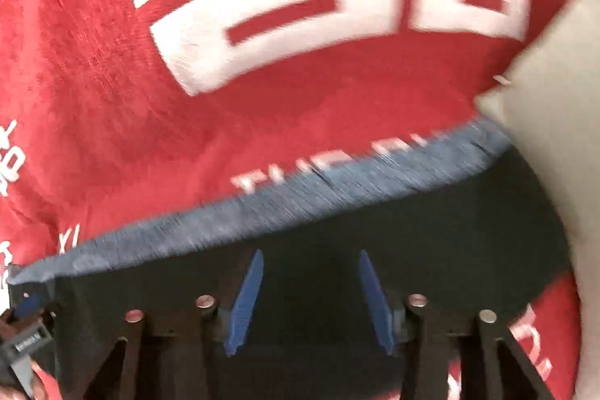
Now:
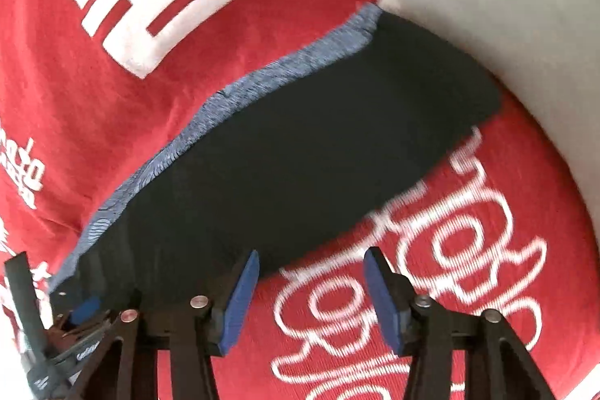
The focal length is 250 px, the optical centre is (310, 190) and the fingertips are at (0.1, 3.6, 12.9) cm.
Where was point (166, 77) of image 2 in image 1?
[223, 104]
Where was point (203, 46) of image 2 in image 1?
[286, 83]
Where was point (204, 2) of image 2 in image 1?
[314, 28]
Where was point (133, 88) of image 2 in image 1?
[173, 103]
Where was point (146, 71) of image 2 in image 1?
[201, 88]
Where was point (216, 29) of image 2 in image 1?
[310, 68]
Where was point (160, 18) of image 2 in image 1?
[252, 23]
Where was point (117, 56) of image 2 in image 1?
[167, 52]
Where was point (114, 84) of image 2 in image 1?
[149, 89]
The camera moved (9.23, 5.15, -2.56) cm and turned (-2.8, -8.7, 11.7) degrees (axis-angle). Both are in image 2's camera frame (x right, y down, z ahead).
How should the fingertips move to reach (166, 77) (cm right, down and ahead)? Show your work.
Same point in image 1: (223, 104)
Lens distortion: too large to triangulate
Estimated depth ≈ 19.8 cm
Right of the camera ≈ -14.2 cm
Down from the camera ≈ -11.1 cm
Offset = (right, down, depth) − fingertips = (-14.2, -11.1, 19.8) − (0.1, 3.6, 12.9) = (-14.3, -14.7, 6.9) cm
Would the fingertips close on that exact spot? no
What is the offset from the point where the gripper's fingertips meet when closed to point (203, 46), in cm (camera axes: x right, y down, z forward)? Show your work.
Same point in image 1: (286, 83)
Lens distortion: too large to triangulate
Estimated depth ≈ 18.9 cm
Right of the camera ≈ -9.9 cm
Down from the camera ≈ -13.3 cm
Offset = (right, down, depth) − fingertips = (-9.9, -13.3, 18.9) − (0.1, 3.6, 12.9) = (-10.0, -16.9, 6.0) cm
Would the fingertips close on that exact spot? no
